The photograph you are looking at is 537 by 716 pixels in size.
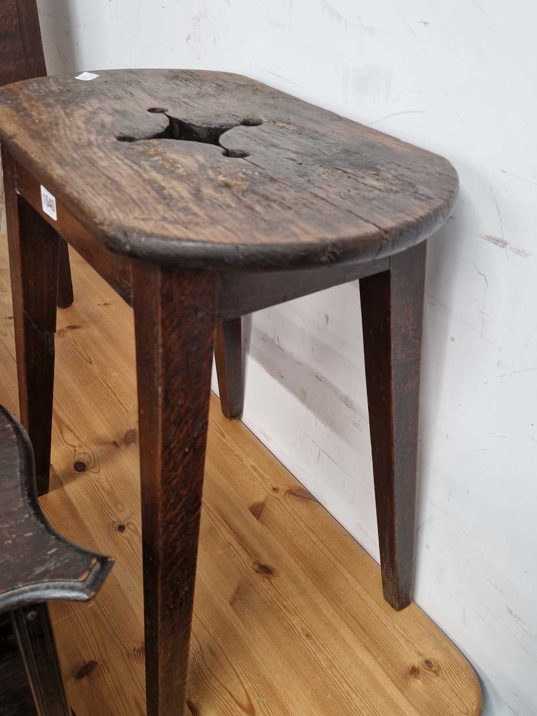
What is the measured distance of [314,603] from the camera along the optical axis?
1.09 meters

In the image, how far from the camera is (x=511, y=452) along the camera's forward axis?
86 cm

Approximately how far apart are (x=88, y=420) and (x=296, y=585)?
0.55 meters

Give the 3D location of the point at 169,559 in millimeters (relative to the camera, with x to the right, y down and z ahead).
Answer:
(-102, 208, 725)

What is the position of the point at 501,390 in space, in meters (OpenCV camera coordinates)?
(0.28, 0.04, 0.84)

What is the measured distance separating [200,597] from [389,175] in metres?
0.71

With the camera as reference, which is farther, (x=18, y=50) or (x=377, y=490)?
(x=18, y=50)

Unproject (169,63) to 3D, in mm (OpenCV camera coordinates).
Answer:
(-187, -558, 1343)

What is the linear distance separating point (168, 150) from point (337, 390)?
0.52m

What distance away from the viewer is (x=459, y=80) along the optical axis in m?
0.77

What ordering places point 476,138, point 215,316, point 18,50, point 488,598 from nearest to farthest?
1. point 215,316
2. point 476,138
3. point 488,598
4. point 18,50

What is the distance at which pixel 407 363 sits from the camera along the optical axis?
2.82 feet

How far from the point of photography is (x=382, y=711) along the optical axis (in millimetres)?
953

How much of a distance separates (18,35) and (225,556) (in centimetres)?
125

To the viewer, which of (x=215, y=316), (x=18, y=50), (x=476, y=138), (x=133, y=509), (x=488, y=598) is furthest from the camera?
(x=18, y=50)

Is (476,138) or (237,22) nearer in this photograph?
(476,138)

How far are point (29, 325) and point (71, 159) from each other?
429 mm

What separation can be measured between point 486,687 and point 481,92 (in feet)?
2.64

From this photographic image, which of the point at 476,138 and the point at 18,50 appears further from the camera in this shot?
the point at 18,50

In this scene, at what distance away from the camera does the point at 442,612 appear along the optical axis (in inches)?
41.7

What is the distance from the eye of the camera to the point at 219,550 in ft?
3.84

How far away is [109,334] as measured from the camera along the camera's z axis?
1.68 metres

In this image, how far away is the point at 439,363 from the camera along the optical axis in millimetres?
922
